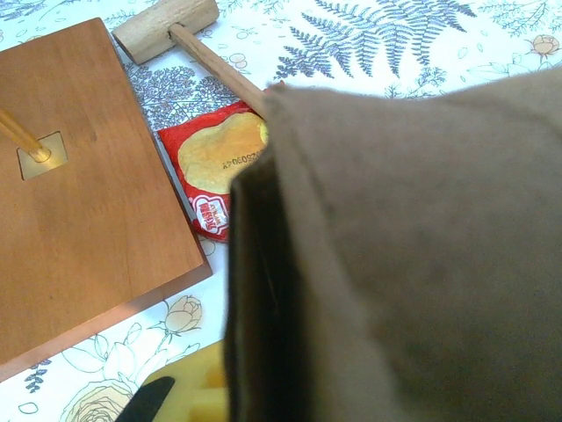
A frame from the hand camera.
Prompt: Can you tell if the wooden mallet at 167,26 is closer to the camera than the red packet at 219,167?
Response: nope

Prompt: Can you tell if the spot at 213,320 is closer to the camera than the spot at 104,131?
Response: yep

Prompt: Can you tell if the spot at 48,256 is closer to the camera than the spot at 196,18?
Response: yep

Prompt: Can you tell if the spot at 63,353 is closer to the camera than the spot at 196,105?
Response: yep

